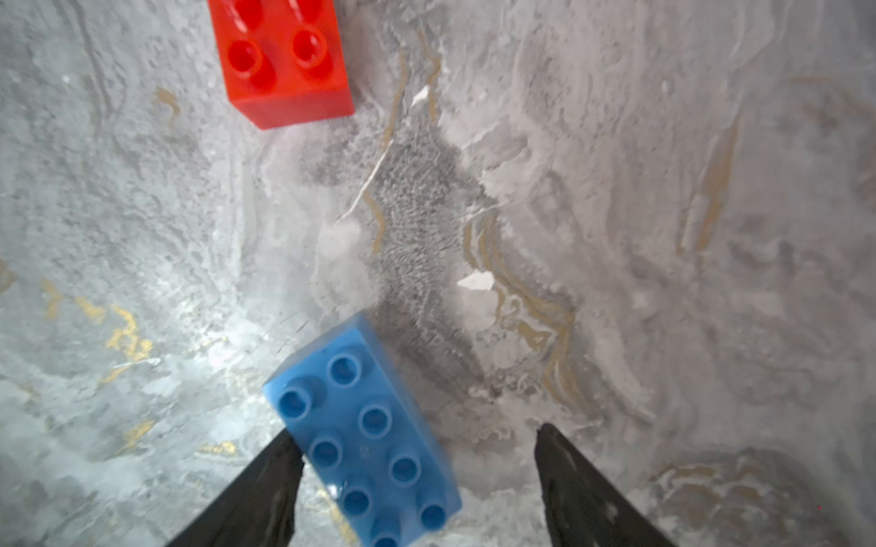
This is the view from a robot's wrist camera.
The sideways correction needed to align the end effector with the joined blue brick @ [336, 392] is 2.2 centimetres left.
